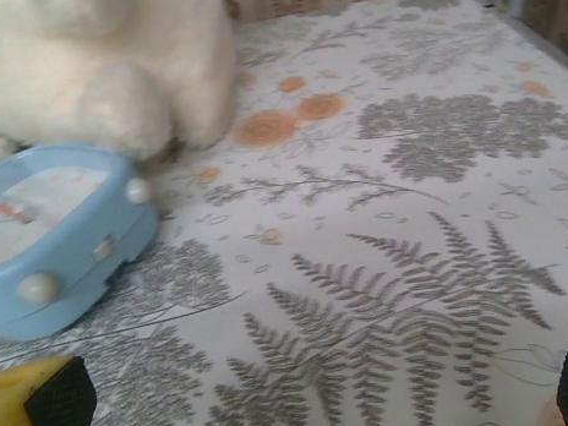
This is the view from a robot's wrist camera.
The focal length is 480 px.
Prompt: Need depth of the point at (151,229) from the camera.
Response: Roughly 23.8 centimetres

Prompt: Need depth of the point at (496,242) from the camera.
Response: Roughly 21.9 centimetres

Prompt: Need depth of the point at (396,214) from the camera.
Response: Roughly 24.1 centimetres

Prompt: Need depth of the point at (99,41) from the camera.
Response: Roughly 24.5 centimetres

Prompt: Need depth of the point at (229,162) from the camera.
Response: Roughly 29.2 centimetres

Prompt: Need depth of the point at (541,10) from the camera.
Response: Roughly 42.7 centimetres

